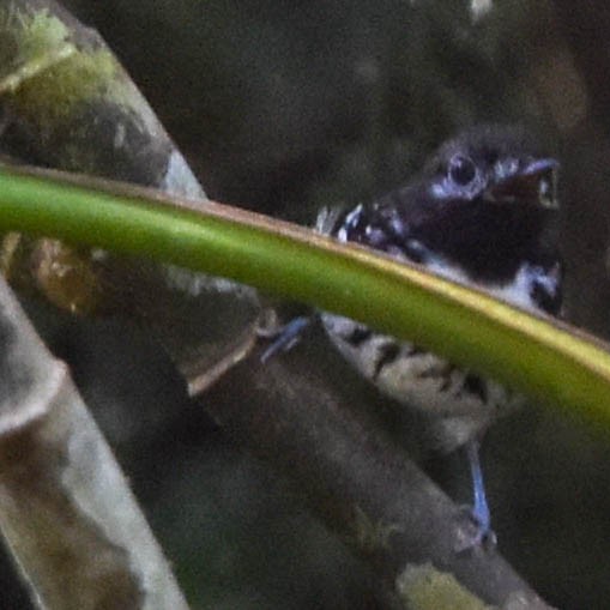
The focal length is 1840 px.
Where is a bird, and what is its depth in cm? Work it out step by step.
Pixel: (470, 247)
Endpoints: (470, 545), (484, 125)
Size in pixels = sqrt((484 - 470)^2 + (545 - 125)^2) = 420 px
True size: about 9.5 cm
Depth = focal length * true size / size in pixels = 1840 * 9.5 / 420 = 41.6 cm
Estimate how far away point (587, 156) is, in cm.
42.3
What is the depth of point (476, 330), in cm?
25.3
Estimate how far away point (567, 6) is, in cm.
41.0
